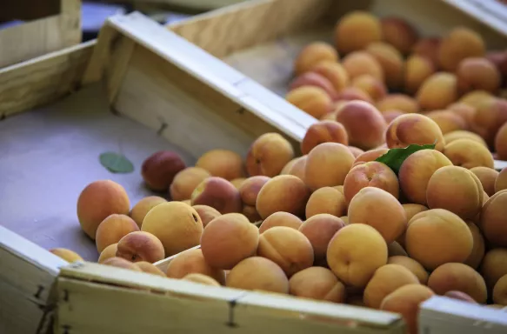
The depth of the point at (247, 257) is 77 cm.
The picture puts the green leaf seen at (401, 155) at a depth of 86 cm.
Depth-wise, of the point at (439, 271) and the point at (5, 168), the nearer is the point at (439, 271).
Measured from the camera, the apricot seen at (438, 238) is 78 cm away.
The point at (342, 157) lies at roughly 90 cm from the camera.
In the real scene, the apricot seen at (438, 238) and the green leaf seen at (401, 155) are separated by 10 cm, point to point.
